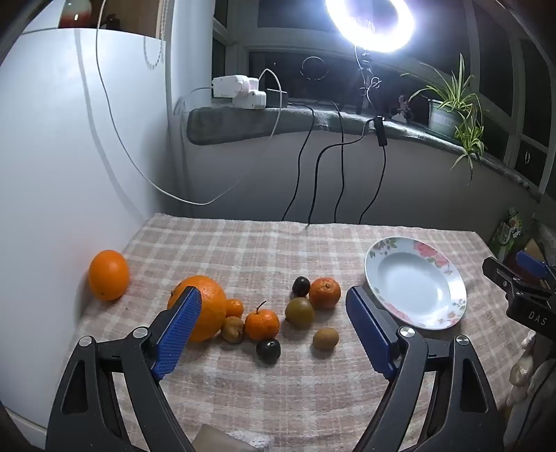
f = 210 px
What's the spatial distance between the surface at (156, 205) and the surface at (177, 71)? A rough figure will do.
The distance is about 0.34 metres.

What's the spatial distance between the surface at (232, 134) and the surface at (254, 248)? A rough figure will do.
The distance is about 0.27 metres.

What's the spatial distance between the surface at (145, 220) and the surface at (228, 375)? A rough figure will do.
The distance is about 0.35 metres.

